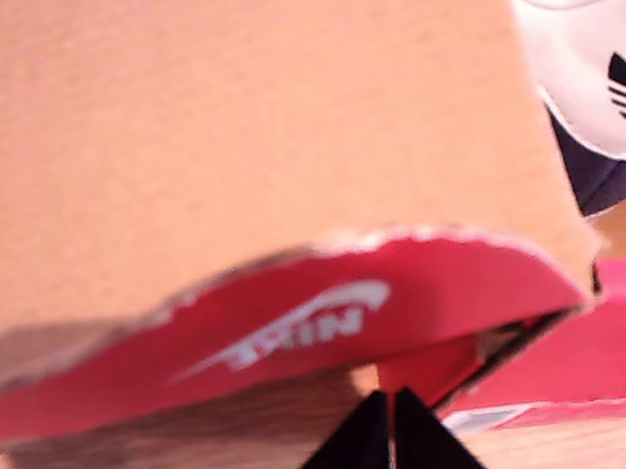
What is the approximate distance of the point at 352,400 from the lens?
20.3cm

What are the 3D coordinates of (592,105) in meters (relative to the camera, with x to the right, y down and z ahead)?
(0.056, -0.026, 0.144)

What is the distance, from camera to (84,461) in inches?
7.29

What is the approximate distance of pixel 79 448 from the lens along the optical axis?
0.187 metres

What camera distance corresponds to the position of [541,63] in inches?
5.77

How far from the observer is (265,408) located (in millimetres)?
199

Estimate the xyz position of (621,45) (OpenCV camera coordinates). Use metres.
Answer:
(0.059, -0.036, 0.136)

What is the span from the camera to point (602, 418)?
0.698ft

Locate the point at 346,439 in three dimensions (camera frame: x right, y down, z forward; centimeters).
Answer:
(0.5, 3.1, 10.8)

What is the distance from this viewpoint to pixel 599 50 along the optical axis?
0.139m

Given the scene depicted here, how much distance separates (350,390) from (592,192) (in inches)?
3.42

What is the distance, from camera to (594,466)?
8.10 inches

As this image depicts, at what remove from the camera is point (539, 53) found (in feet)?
0.480
